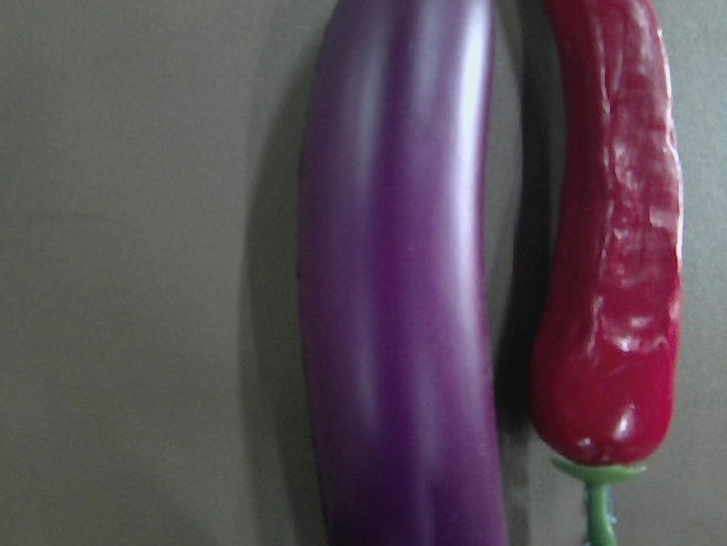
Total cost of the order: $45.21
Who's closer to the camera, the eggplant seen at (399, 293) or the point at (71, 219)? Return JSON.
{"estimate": "eggplant seen at (399, 293)"}
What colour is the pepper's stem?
The pepper's stem is green.
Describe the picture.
A long purple eggplant and a wrinkled red chili pepper lie side by side on a plain grey surface.
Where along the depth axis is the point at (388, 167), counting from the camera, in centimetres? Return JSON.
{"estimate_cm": 12.8}
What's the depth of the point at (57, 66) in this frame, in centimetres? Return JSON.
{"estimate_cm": 14.6}
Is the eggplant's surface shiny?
Yes, the eggplant's surface is shiny.
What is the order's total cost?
It is $45.21.
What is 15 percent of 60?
15 percent of 60 is 9.
